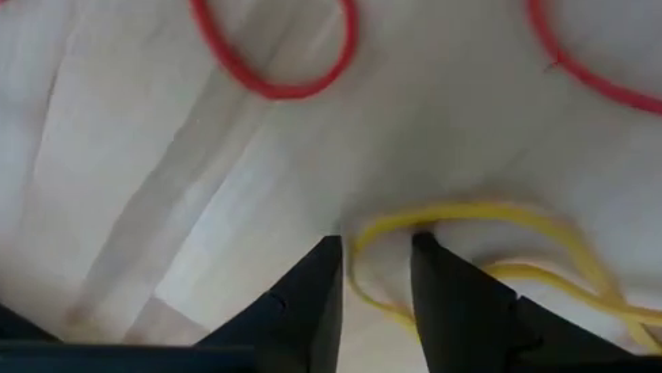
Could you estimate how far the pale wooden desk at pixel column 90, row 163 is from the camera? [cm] 10.9 cm.
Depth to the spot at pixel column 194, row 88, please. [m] 0.091 m.
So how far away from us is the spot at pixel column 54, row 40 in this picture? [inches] 3.7 in.
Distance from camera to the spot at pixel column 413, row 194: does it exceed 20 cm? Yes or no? No.
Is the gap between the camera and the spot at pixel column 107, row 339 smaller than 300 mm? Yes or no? Yes.
